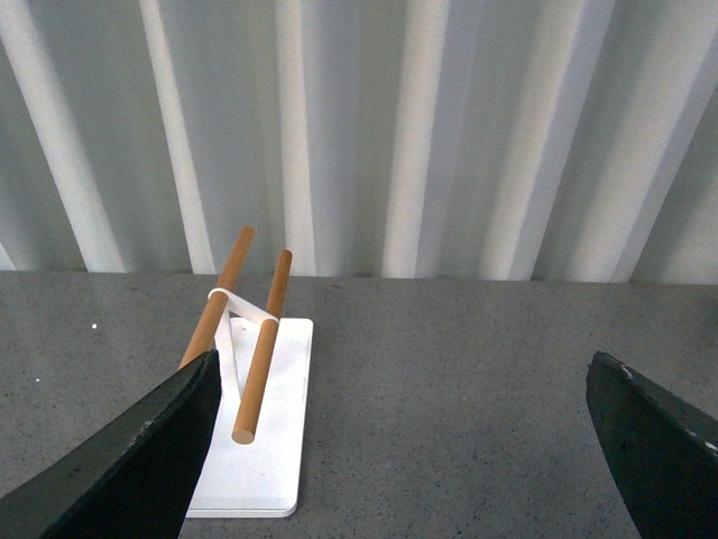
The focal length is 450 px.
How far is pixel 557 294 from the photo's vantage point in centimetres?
67.2

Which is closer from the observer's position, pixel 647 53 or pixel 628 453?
pixel 628 453

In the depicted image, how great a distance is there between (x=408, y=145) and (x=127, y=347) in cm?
42.5

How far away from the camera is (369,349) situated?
0.543 metres

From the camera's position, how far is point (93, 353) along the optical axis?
1.695 ft

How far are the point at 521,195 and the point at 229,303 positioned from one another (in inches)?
16.77

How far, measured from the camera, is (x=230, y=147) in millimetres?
597

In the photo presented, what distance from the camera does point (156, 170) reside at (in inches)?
24.50

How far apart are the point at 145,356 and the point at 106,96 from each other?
331 mm

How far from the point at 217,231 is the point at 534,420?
47.2cm

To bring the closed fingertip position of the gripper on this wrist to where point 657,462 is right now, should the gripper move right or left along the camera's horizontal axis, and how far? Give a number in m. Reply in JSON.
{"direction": "right", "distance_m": 0.045}

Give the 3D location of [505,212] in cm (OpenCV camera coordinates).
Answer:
(21.1, -9.2, 64.2)

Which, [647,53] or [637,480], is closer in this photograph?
[637,480]

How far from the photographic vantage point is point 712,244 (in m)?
0.691

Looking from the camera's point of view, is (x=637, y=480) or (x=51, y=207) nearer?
(x=637, y=480)

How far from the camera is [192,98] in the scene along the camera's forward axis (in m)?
0.527

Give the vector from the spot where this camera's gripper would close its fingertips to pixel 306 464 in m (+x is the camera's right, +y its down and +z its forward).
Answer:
(-0.056, 0.148, 0.303)

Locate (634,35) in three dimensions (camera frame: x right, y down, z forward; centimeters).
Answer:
(32.4, -28.3, 52.1)

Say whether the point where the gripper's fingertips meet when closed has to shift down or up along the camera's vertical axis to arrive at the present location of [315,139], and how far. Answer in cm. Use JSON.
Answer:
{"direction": "up", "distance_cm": 19.2}

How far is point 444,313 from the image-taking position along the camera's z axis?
0.616 meters

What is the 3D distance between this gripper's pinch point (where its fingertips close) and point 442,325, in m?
0.503

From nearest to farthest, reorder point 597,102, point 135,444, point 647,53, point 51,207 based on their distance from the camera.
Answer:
point 135,444 → point 647,53 → point 597,102 → point 51,207

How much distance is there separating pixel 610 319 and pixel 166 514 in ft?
2.181

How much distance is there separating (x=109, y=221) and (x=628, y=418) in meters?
0.675

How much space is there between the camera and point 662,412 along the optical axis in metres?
0.078

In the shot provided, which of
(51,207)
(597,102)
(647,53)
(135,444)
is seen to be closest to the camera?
(135,444)

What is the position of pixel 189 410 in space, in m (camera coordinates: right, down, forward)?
(-0.031, 0.025, 0.083)
